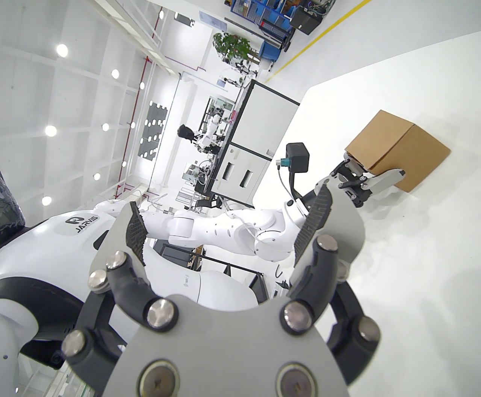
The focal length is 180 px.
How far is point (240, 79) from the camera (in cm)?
564.6
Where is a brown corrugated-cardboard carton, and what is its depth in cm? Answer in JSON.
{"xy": [389, 142], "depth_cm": 23.4}
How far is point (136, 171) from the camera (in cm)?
638.9
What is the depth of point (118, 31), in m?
3.837
